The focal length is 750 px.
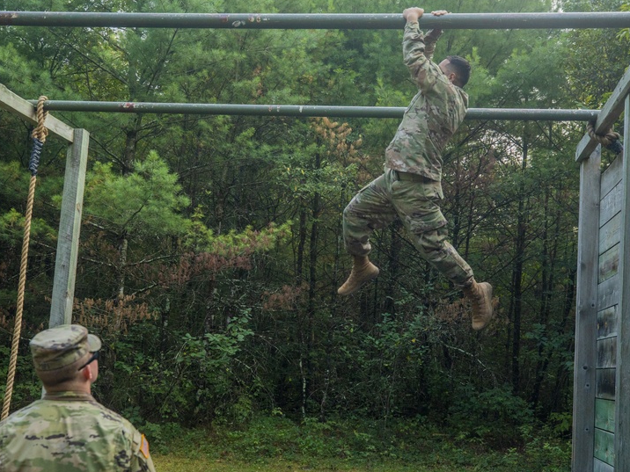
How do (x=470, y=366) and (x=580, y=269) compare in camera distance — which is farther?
(x=470, y=366)

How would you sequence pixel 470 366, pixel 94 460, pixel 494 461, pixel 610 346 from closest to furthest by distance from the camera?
pixel 94 460 → pixel 610 346 → pixel 494 461 → pixel 470 366

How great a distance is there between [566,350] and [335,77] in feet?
14.4

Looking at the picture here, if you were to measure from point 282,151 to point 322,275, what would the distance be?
1845mm

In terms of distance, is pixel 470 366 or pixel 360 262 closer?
pixel 360 262

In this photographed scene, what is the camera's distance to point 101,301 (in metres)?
7.97

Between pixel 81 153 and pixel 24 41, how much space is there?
17.1 feet

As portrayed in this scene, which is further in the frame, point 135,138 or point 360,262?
point 135,138

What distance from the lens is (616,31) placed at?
7.82 m

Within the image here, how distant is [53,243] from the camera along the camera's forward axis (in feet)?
27.7

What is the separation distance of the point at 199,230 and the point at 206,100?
5.02 feet

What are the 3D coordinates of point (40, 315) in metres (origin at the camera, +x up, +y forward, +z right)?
(-0.95, 8.90, -3.25)

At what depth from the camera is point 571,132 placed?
31.2ft

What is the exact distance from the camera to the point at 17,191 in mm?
8242

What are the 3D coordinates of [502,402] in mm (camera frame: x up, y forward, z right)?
(-1934, 8623, 2184)

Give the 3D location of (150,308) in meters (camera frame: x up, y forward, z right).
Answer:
(-0.82, 8.39, -1.83)

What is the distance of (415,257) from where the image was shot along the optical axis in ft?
30.5

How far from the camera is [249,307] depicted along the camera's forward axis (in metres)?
8.70

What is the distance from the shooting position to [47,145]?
352 inches

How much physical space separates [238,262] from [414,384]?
2.99 metres

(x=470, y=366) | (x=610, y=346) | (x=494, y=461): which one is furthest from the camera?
(x=470, y=366)

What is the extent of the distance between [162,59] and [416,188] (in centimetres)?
556

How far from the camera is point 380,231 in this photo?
947cm
